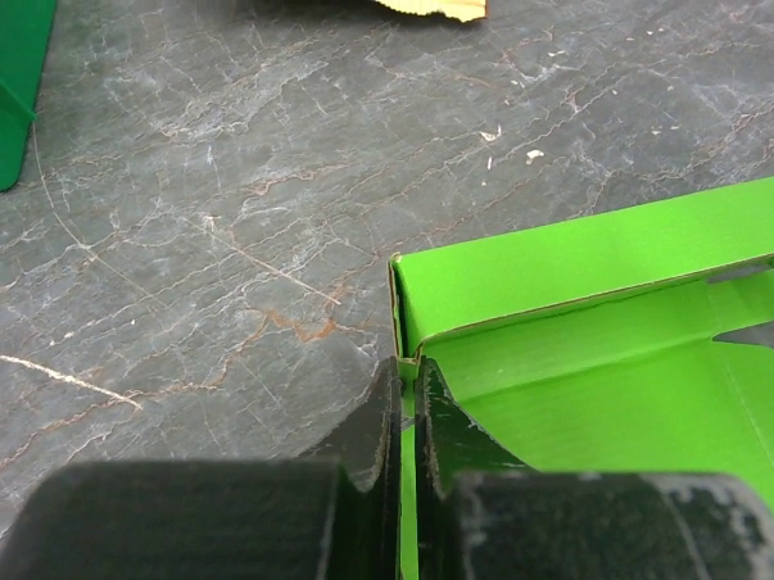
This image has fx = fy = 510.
Question: Which way should the end effector shift to line up with the green cardboard @ [569, 332], left or right?
Answer: right

Question: Ignoring left-right and up-down, how far ahead of the fingers along the gripper's pointing direction is the green cardboard @ [569, 332], in m?
Answer: around 0.034 m

